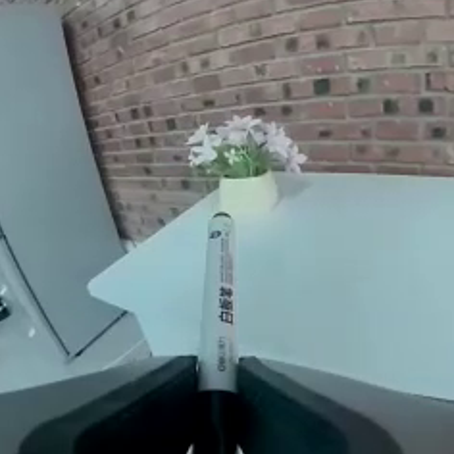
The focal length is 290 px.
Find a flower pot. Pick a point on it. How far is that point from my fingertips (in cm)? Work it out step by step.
Where the fingertips would meet: at (201, 351), depth ≈ 10.7 cm
Flower pot: at (243, 197), depth ≈ 60.9 cm
Ahead = object depth − fingertip depth = 60.9 − 10.7 = 50.2 cm
Right of the fingertips ≈ 5.7 cm
Down from the fingertips ≈ -9.0 cm
Total distance = √(ahead² + right² + down²) = √(50.2² + 5.7² + (-9.0)²) = 51.3 cm
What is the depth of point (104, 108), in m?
1.196
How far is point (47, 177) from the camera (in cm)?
108.2
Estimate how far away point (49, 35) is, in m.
0.986
